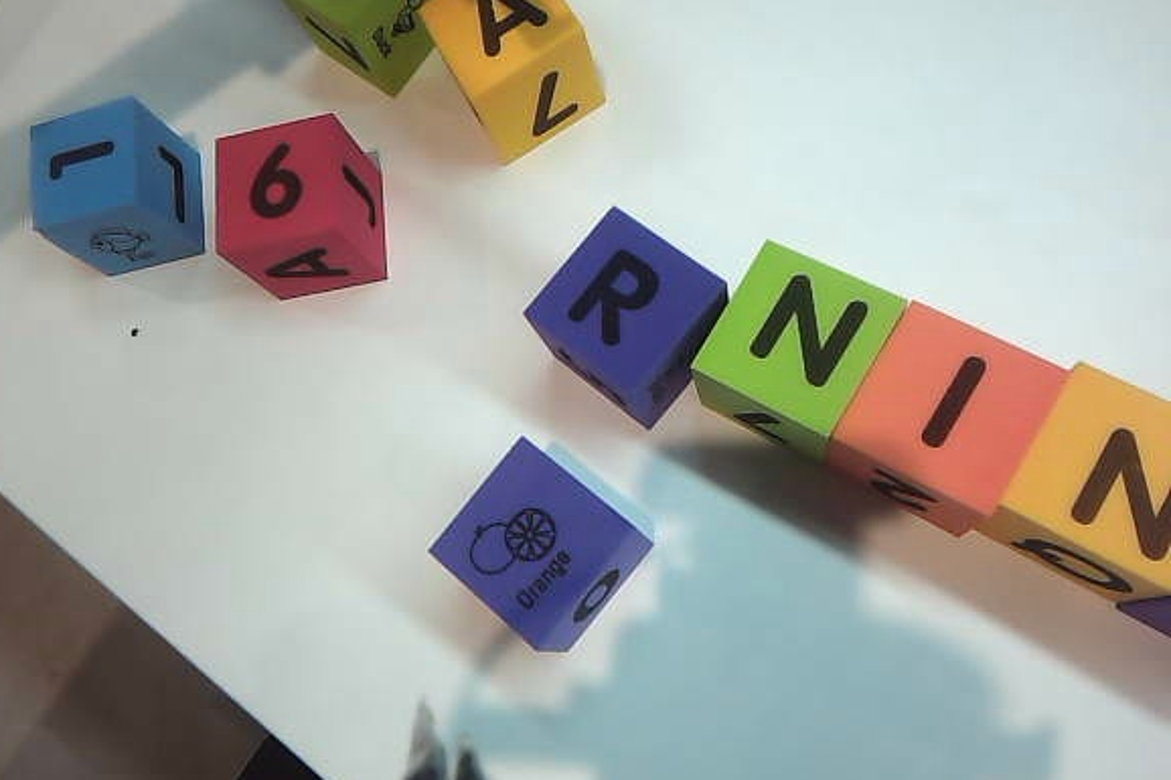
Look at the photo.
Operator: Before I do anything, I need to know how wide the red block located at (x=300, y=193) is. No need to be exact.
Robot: 72mm
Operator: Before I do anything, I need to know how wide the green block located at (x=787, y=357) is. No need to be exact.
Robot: 49mm
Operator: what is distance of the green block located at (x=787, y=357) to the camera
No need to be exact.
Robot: 305mm
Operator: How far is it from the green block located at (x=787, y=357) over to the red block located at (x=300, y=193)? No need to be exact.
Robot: 200mm
